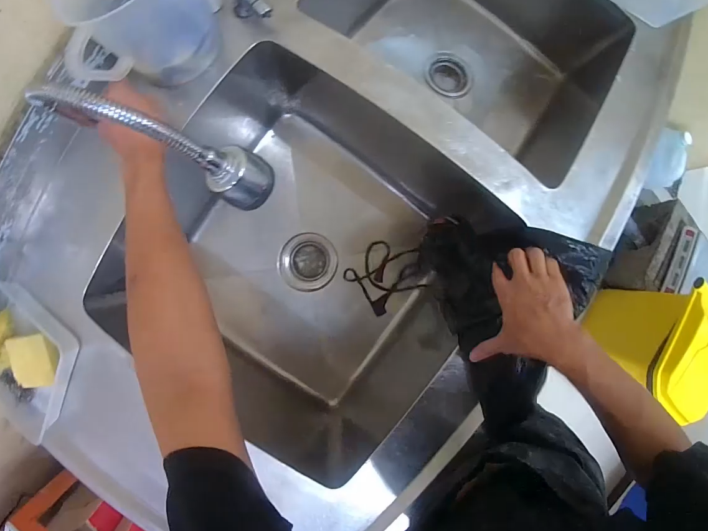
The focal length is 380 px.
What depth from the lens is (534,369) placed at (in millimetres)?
438

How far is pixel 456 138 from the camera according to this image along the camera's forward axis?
0.463 metres

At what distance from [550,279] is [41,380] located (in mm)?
700

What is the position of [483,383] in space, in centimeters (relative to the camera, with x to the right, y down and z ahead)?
(16.6, 15.1, 45.5)

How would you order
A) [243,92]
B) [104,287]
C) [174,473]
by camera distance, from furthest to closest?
1. [243,92]
2. [104,287]
3. [174,473]

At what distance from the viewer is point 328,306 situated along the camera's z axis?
0.781 meters

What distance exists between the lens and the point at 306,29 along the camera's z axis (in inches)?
17.87

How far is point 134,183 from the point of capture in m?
0.318

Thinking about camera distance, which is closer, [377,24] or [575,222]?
[575,222]

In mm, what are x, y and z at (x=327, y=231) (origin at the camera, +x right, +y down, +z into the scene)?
(-53, -68, 764)

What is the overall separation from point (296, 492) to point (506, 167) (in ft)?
1.729

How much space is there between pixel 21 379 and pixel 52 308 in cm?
13.5

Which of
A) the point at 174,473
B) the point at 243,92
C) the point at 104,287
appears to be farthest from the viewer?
the point at 243,92

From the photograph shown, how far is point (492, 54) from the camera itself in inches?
31.00

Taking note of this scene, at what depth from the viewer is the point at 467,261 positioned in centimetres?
47.5

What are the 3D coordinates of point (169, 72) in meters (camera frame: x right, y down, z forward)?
(-0.229, -0.241, 0.394)

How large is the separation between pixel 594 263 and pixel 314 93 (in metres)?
0.639

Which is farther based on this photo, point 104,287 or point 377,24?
point 377,24

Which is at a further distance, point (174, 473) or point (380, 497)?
point (380, 497)

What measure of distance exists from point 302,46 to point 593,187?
45.3 cm

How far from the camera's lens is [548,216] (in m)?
0.474

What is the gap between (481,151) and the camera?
464mm

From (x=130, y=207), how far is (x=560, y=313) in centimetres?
43.9
